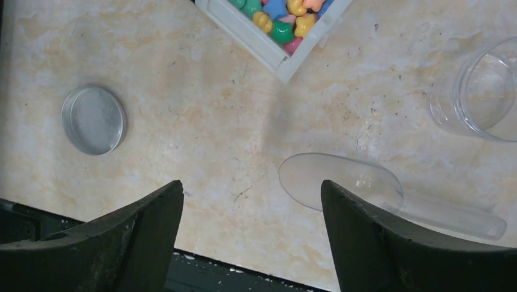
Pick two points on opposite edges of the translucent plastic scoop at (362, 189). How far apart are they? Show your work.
True size ≈ 22.1 cm
Endpoints: (279, 174), (485, 211)
Size in pixels = sqrt((485 - 279)^2 + (211 - 174)^2) = 209 px
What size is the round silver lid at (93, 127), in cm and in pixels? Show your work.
True size ≈ 8.6 cm
Endpoints: (93, 86), (93, 154)
Size in pixels = 154 - 86 = 68 px
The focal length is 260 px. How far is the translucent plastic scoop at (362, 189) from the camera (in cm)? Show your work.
Distance = focal length * true size / size in pixels = 260 * 22.1 / 209 = 27.5 cm
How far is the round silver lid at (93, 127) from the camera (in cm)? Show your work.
Distance = focal length * true size / size in pixels = 260 * 8.6 / 68 = 32.9 cm
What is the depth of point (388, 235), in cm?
7.5
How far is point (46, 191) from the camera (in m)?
0.363
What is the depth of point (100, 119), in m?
0.330
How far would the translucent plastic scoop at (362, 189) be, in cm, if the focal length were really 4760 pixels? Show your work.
Distance = focal length * true size / size in pixels = 4760 * 22.1 / 209 = 503.3 cm
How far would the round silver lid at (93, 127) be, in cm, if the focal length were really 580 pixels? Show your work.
Distance = focal length * true size / size in pixels = 580 * 8.6 / 68 = 73.4 cm
